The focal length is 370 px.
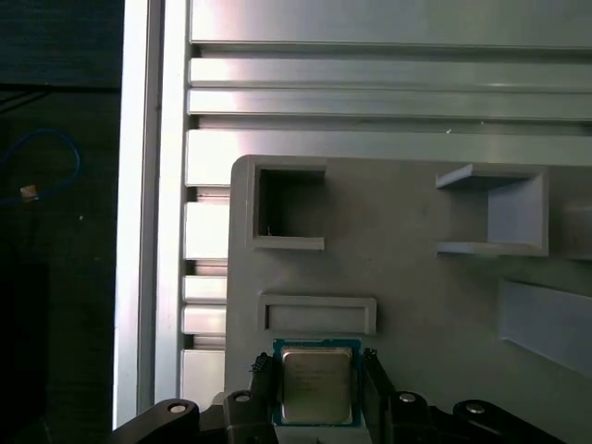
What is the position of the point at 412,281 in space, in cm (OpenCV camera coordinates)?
(6.0, 2.8, 18.9)

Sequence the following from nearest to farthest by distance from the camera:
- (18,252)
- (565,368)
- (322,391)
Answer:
1. (322,391)
2. (565,368)
3. (18,252)

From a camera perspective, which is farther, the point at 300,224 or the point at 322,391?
the point at 300,224

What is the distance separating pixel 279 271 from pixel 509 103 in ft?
0.51

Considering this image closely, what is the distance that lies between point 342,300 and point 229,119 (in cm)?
11.4

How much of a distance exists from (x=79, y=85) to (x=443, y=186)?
119.2 cm

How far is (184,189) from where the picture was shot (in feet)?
0.65

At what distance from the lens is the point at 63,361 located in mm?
1026

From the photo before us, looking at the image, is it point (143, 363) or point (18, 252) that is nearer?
point (143, 363)

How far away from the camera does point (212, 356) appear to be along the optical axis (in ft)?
0.64

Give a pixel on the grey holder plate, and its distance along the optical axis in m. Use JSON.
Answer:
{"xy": [416, 296], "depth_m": 0.188}

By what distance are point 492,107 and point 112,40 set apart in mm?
1174

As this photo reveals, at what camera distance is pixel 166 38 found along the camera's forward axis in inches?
7.90

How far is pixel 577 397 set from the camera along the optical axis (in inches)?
7.37

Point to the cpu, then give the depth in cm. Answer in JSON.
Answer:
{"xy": [316, 383], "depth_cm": 14.8}

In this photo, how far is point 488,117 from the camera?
19.8 centimetres

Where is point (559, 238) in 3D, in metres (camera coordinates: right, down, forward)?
(0.137, 0.006, 0.189)

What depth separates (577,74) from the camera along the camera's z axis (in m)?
0.20

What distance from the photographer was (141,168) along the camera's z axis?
198 mm
